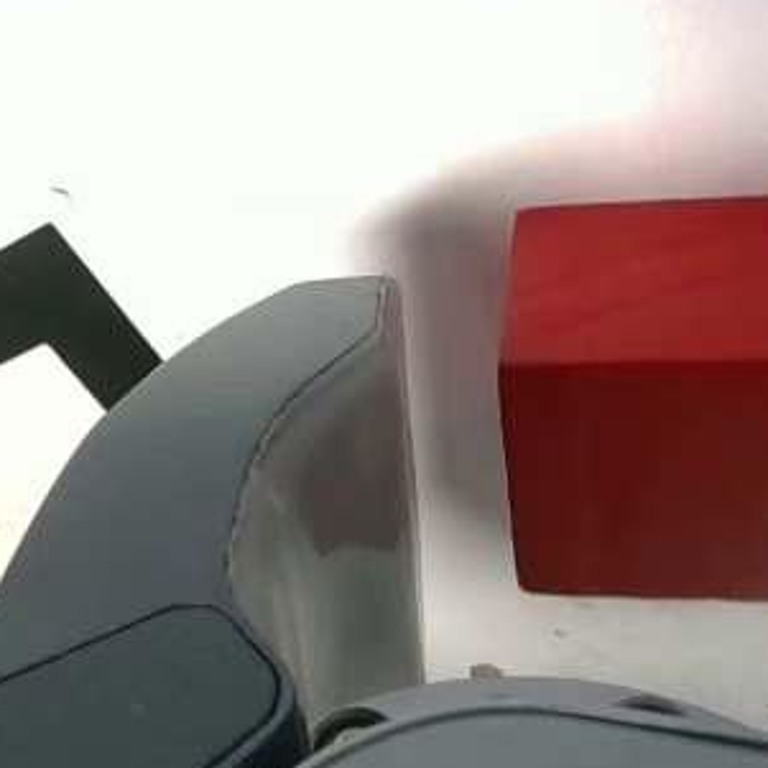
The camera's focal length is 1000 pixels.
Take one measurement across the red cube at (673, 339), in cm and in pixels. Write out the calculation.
Actual span ≈ 5.5 cm
Opposite edges: (673, 202), (673, 595)
Span in pixels = 595 - 202 = 393 px
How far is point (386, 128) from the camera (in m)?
0.146
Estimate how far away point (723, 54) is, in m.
0.132
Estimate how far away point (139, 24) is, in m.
0.143
